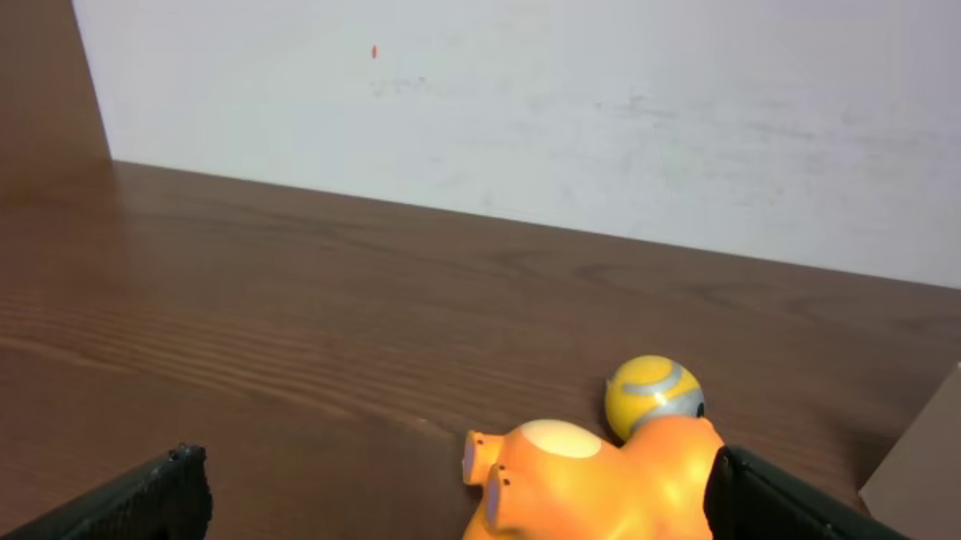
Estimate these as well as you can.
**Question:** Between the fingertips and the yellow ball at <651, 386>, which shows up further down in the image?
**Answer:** the fingertips

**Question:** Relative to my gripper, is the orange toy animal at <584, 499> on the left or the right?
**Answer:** right

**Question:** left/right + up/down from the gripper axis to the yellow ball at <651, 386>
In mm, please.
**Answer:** right by 117, down by 110

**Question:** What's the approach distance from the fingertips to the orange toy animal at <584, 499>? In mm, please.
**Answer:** 88

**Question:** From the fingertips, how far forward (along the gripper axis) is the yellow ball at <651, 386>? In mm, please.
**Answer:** 176

